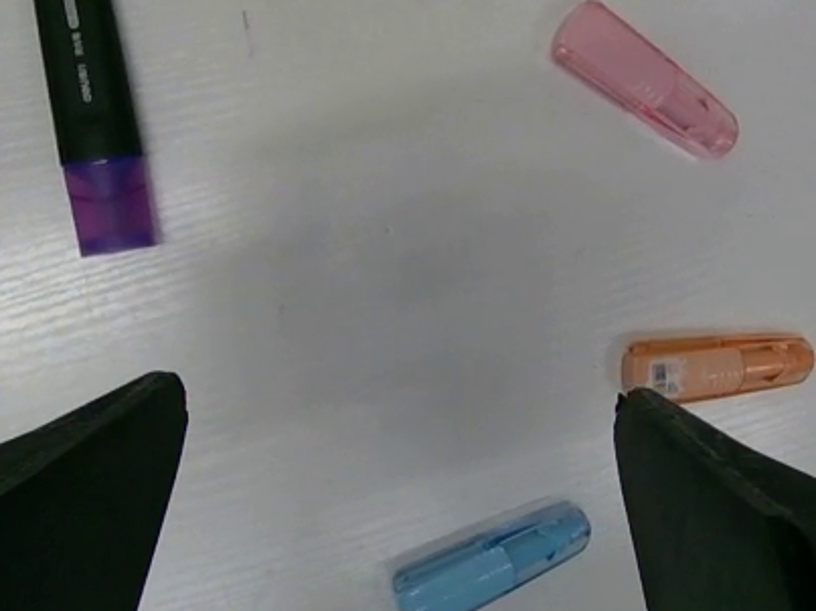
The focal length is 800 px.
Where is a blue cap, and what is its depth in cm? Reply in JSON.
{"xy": [438, 589], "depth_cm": 31.4}
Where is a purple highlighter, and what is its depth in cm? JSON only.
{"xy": [96, 128], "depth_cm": 26.9}
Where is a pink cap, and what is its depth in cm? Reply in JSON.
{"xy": [600, 49], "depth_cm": 30.3}
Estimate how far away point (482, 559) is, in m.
0.318
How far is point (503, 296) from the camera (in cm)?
31.9
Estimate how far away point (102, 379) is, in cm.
29.3
